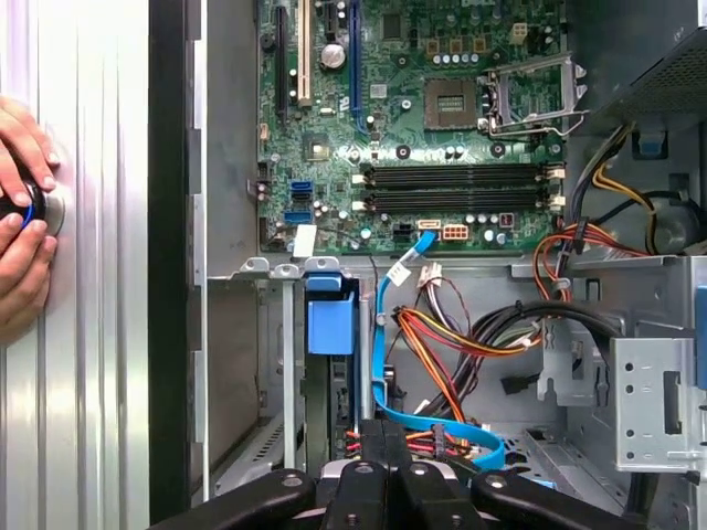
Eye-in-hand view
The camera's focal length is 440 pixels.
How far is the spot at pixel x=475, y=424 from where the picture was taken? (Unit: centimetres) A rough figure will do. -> 36
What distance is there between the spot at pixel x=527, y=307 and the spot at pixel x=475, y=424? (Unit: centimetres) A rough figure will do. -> 12
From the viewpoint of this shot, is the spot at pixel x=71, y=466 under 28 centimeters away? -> No.
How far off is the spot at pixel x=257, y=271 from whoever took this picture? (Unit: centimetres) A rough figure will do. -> 22
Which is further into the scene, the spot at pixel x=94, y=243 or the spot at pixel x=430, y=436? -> spot at pixel x=94, y=243
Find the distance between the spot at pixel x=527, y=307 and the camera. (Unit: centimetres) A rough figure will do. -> 30
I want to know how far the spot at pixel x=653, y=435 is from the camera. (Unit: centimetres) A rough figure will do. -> 20
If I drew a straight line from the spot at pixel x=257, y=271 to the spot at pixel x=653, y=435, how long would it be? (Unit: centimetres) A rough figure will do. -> 20
